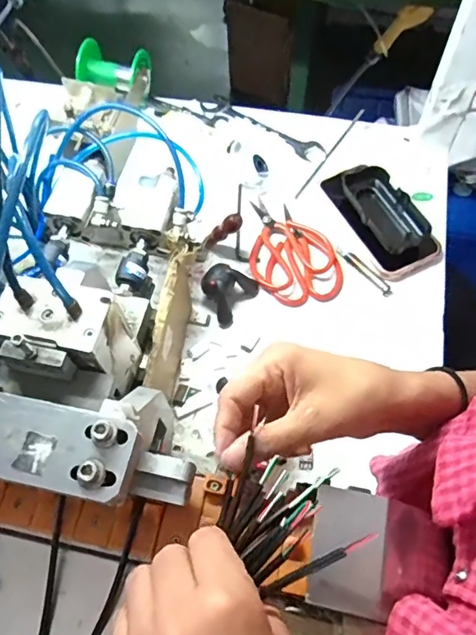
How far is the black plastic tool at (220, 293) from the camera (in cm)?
49.8
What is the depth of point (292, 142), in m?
0.621
